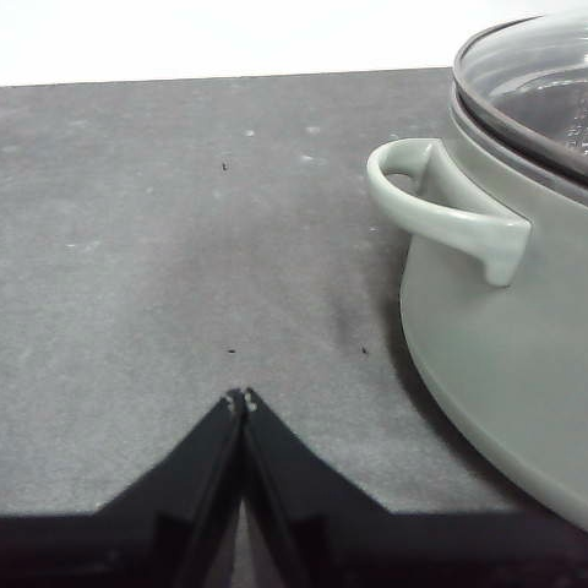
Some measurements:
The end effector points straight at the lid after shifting 17 cm right and 6 cm up.
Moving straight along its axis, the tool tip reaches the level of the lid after 19 cm.
